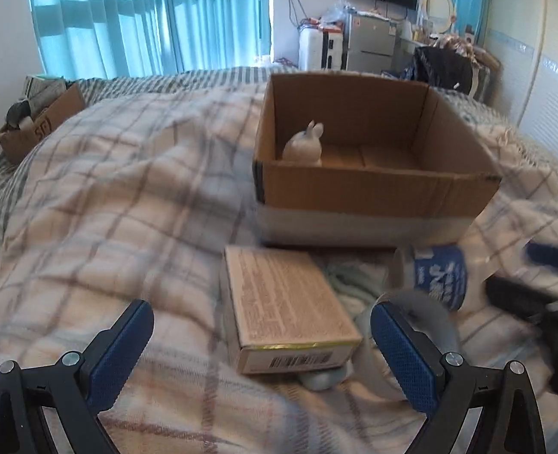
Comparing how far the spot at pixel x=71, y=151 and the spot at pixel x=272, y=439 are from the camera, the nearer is the spot at pixel x=272, y=439.
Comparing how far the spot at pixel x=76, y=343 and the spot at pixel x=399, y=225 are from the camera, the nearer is the spot at pixel x=76, y=343.
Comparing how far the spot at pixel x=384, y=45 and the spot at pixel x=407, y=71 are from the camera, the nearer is the spot at pixel x=407, y=71.
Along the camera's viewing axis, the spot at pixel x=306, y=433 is 9.9 cm out.
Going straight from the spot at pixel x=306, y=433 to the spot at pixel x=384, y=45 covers 227.6 cm.
